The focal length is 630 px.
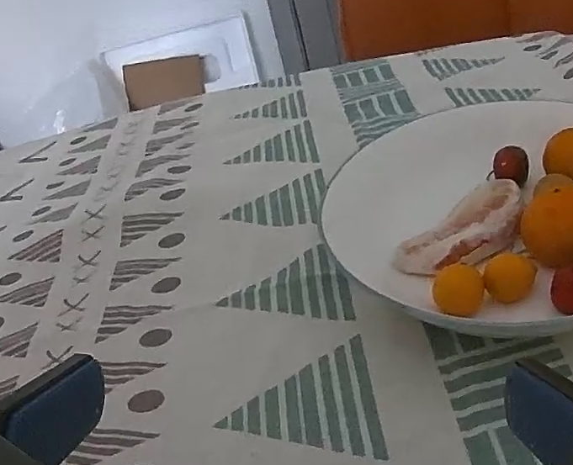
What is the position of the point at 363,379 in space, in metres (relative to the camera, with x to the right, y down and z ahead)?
(0.035, 0.067, 0.280)

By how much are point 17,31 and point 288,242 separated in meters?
1.757

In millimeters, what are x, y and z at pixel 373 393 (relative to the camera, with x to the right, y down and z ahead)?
(38, 71, 271)

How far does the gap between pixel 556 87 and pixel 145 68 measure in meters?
1.526

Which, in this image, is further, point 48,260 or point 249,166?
point 249,166

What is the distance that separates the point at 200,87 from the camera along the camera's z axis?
1814 millimetres

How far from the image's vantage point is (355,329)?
30.8cm

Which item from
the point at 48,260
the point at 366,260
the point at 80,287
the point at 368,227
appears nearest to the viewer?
the point at 366,260

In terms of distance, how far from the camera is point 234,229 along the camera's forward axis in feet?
1.338

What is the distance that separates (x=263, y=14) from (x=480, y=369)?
1656mm

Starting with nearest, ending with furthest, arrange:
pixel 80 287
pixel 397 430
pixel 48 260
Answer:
pixel 397 430 < pixel 80 287 < pixel 48 260

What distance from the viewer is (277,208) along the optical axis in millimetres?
416

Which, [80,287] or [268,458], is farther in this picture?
[80,287]

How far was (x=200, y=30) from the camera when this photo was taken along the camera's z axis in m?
1.764

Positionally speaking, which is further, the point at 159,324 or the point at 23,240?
the point at 23,240

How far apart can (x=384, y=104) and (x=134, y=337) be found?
0.944 ft

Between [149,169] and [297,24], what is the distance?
1.377 meters

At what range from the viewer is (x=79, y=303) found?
38.3cm

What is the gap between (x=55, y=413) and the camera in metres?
0.108

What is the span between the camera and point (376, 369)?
28.3cm

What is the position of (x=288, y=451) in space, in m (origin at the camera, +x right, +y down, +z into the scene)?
(0.000, 0.093, 0.255)

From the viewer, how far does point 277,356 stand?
30.4 cm

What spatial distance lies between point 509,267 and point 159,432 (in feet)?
0.589
